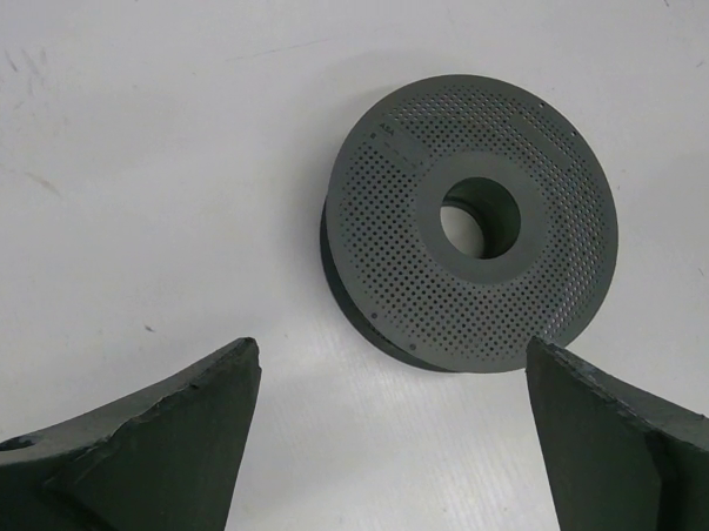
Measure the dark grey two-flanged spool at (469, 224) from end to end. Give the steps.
True size ≈ 19.8 cm
Opposite edges: (455, 370), (484, 78)
Apparent size = √((484 - 455)² + (370 - 78)²) = 293 px
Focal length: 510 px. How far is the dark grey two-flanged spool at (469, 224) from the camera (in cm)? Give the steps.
Distance = focal length × true size / apparent size = 510 × 19.8 / 293 = 34.5 cm
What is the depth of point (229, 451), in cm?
12.2
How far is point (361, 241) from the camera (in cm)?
31.4
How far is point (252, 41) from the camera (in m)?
0.393
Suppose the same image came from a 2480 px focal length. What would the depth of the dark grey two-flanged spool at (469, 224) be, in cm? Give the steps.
Distance = focal length × true size / apparent size = 2480 × 19.8 / 293 = 167.6 cm
